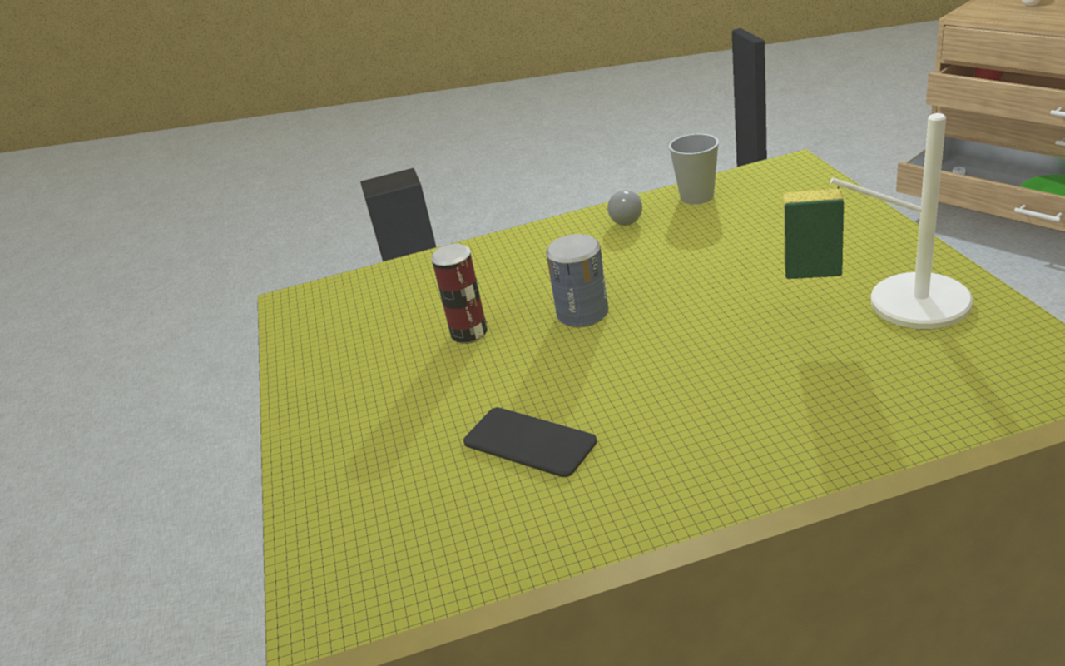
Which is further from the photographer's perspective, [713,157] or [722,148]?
[722,148]

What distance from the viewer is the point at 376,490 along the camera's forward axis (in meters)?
1.059

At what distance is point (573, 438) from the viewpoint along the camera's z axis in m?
1.068

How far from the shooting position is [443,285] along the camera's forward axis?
48.42 inches

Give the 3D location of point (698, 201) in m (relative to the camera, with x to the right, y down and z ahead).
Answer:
(0.273, -0.215, 1.514)

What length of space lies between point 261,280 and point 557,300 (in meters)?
2.168

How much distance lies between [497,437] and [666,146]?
2691 mm

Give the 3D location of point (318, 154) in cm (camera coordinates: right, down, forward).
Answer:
(-95.7, -79.7, 411.4)

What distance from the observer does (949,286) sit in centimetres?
118.9

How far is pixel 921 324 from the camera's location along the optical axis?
3.739ft

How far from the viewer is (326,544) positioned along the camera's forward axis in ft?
3.278

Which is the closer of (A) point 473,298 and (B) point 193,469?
(A) point 473,298

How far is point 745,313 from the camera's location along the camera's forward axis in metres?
1.236

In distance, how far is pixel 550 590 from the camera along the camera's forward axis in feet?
2.042

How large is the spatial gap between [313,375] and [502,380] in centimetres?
27.8

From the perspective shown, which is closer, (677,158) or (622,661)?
(622,661)

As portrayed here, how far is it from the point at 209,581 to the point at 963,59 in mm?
2417
